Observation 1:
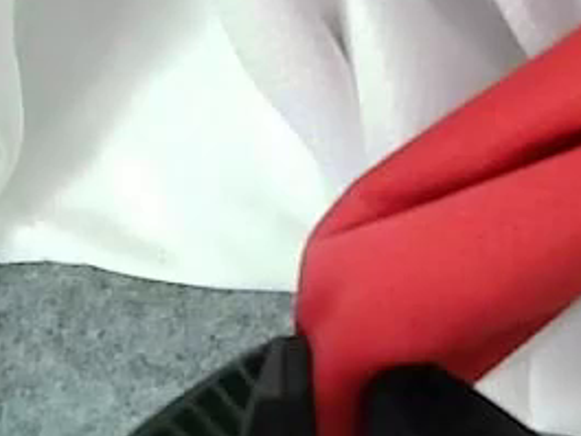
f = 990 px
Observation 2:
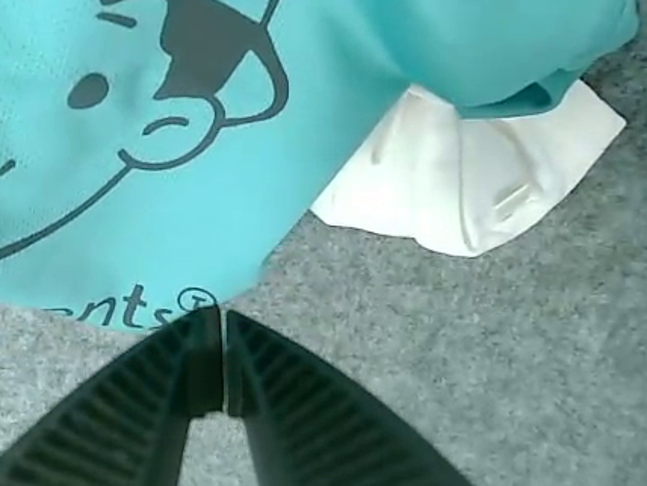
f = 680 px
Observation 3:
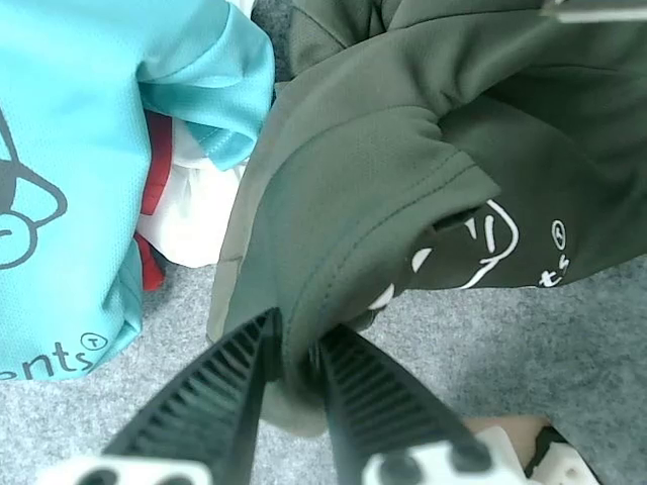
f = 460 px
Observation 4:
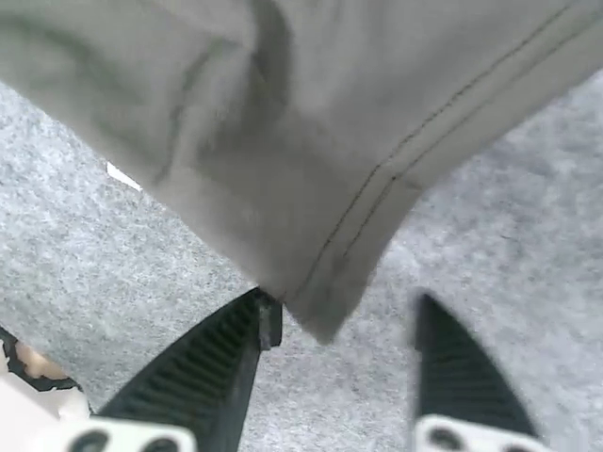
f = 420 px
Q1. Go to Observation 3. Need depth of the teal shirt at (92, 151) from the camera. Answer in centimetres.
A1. That's 16.6 cm.

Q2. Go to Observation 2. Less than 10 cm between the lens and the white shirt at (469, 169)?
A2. no

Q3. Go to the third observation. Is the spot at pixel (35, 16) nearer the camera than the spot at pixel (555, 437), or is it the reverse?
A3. The spot at pixel (35, 16) is closer.

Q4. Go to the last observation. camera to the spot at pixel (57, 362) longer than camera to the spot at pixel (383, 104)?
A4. yes

